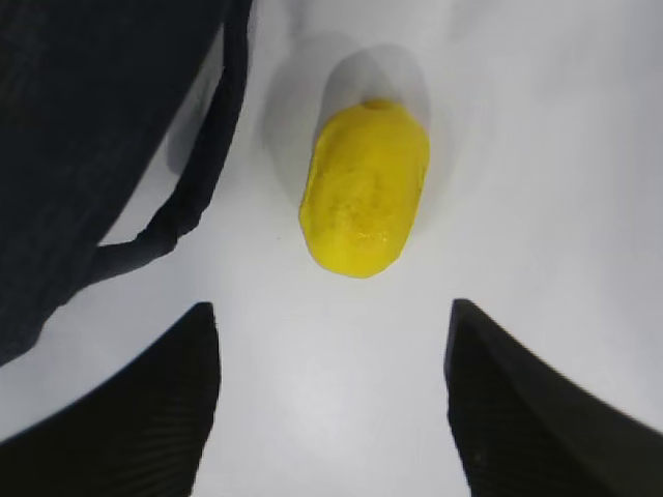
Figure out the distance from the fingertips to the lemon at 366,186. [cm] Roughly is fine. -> 9
